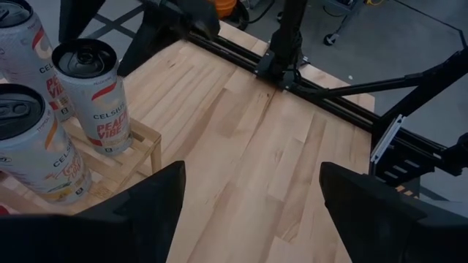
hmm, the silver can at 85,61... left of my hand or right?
Left.

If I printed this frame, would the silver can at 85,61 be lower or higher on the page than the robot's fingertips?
Higher.

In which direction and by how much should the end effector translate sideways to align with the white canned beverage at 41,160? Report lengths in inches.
Left by 7.0 inches.

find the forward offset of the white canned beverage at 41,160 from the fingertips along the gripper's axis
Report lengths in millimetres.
Approximately 85 millimetres.

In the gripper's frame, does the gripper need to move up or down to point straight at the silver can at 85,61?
Up.

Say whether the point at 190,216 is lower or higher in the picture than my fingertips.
Lower.

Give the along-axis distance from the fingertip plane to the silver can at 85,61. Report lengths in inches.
Approximately 5.5 inches.

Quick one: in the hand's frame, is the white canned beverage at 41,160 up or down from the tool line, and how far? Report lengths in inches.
Down by 1.4 inches.

